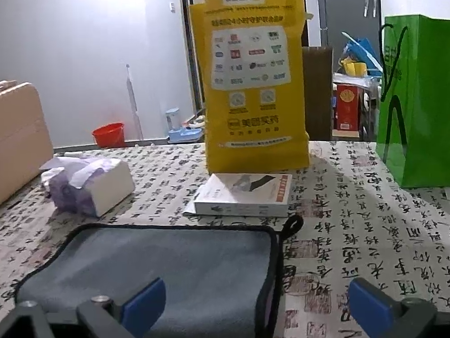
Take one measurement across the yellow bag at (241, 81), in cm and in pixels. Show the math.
Real span ≈ 15.7 cm
Edges: (203, 83), (303, 80)
Span in pixels = √((303 − 203)² + (83 − 80)²) = 100 px
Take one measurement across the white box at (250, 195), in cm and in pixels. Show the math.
Real span ≈ 13.2 cm
Edges: (197, 195), (289, 195)
Span in pixels = 289 − 197 = 92 px
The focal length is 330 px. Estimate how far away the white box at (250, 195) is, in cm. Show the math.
Depth = focal length × real span / span in pixels = 330 × 13.2 / 92 = 47.3 cm
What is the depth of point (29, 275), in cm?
31.8
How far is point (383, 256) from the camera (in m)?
0.36
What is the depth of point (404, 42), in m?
0.43
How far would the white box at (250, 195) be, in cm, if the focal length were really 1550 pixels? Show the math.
Depth = focal length × real span / span in pixels = 1550 × 13.2 / 92 = 222.4 cm
